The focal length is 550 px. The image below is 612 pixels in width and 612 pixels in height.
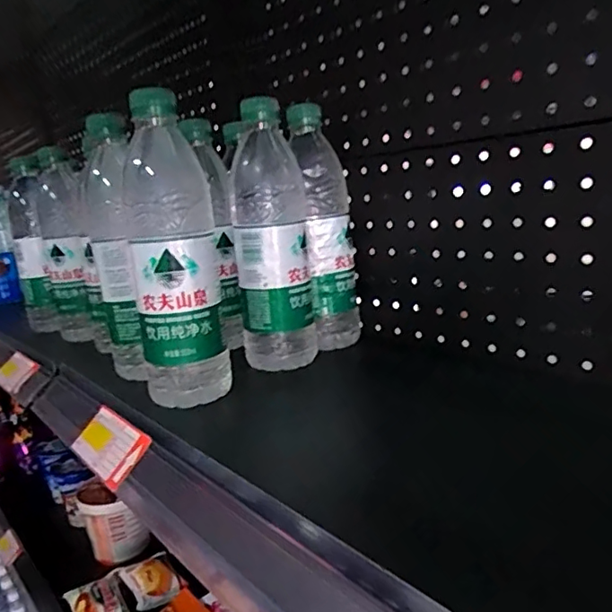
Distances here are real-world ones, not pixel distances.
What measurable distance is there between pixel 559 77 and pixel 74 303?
0.523 m

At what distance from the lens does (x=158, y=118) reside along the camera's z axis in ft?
1.222

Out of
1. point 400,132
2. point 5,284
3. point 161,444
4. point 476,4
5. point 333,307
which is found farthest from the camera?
point 5,284

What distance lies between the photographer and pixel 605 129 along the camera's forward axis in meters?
0.341

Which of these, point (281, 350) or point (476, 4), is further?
point (281, 350)

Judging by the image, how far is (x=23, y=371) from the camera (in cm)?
57.4

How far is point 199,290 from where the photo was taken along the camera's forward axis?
0.383 meters

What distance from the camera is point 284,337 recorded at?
1.522ft

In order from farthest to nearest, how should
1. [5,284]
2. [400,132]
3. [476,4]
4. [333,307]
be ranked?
[5,284] → [333,307] → [400,132] → [476,4]

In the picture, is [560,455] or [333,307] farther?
[333,307]

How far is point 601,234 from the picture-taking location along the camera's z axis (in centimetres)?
35.6

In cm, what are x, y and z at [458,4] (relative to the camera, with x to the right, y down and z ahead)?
(11.0, -21.9, 39.9)

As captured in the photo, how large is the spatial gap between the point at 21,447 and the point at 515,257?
110.0 cm

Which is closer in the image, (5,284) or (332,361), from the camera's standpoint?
(332,361)

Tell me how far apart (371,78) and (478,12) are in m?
0.107

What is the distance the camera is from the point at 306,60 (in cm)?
52.8

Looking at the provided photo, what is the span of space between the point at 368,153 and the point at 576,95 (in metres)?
0.182

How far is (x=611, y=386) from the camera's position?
0.366 m

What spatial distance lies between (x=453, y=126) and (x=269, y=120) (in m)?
0.144

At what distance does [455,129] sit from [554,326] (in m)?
0.164

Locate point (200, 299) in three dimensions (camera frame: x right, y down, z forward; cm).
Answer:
(-7.4, -0.5, 38.7)

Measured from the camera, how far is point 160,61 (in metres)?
0.696

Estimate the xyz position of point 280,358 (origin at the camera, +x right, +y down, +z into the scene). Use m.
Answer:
(-0.022, 0.045, 0.469)
